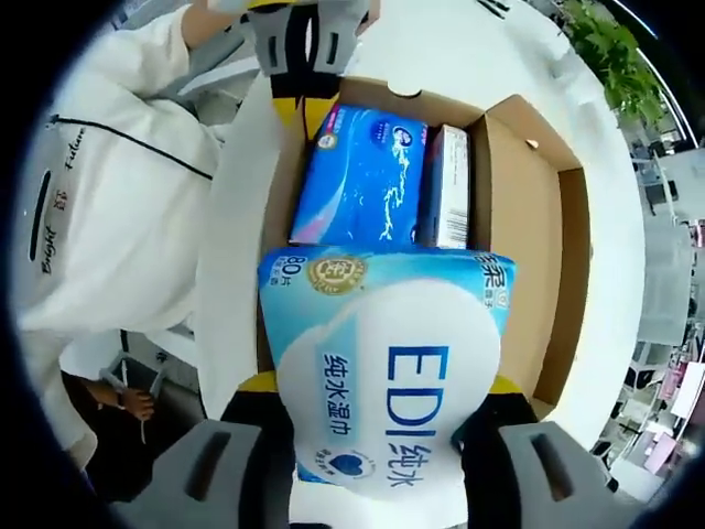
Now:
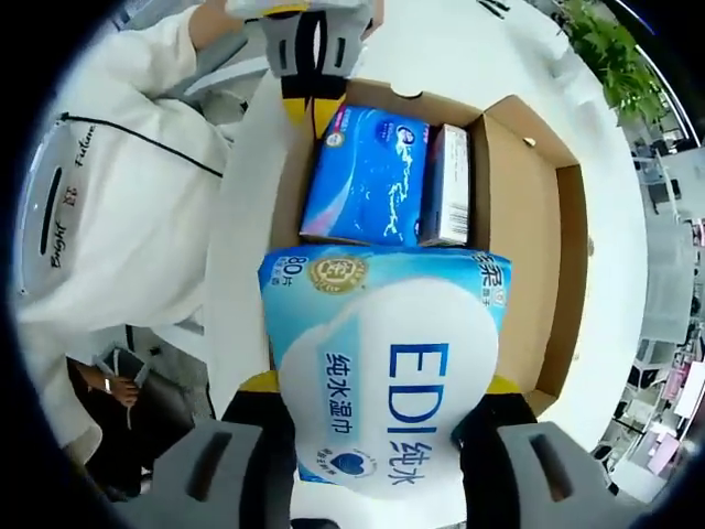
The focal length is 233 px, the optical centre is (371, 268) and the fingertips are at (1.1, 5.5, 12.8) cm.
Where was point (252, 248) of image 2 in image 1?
[243, 253]
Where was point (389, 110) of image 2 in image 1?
[385, 110]
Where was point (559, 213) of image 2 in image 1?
[560, 216]
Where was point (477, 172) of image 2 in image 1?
[477, 175]
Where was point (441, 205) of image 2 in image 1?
[439, 211]
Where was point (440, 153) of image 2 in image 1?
[438, 156]
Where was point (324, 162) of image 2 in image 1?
[316, 165]
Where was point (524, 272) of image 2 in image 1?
[527, 274]
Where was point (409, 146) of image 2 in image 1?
[406, 147]
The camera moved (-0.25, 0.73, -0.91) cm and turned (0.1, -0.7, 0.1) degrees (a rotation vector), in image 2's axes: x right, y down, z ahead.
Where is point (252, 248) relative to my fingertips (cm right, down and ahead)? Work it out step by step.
In image 1: (243, 253)
Lens distortion: too large to triangulate
Estimated depth ≈ 22.5 cm
Right of the camera ≈ -12.7 cm
Down from the camera ≈ -2.2 cm
From the fingertips = (right, down, depth) − fingertips = (-12.7, -2.2, 22.5) − (1.1, 5.5, 12.8) = (-13.8, -7.7, 9.7) cm
Between the fingers? no
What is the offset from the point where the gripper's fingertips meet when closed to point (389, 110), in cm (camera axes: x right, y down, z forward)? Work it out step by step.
In image 1: (385, 110)
Lens distortion: too large to triangulate
Estimated depth ≈ 18.3 cm
Right of the camera ≈ 1.7 cm
Down from the camera ≈ -15.0 cm
From the fingertips = (right, down, depth) − fingertips = (1.7, -15.0, 18.3) − (1.1, 5.5, 12.8) = (0.6, -20.5, 5.5) cm
Between the fingers? no
